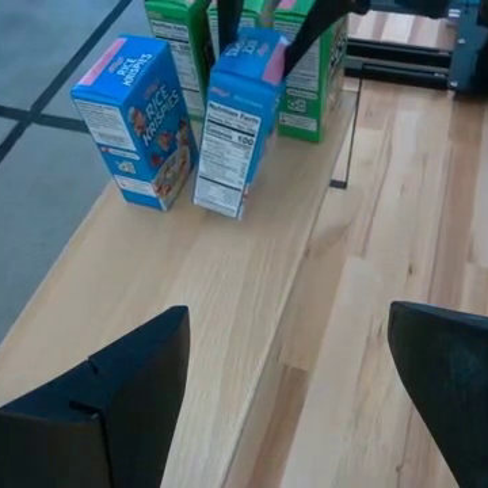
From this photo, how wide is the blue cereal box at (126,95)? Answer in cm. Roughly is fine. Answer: roughly 8 cm
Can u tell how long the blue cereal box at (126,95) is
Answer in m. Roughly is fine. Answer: roughly 0.13 m
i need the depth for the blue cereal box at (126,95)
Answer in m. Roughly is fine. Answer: roughly 0.29 m
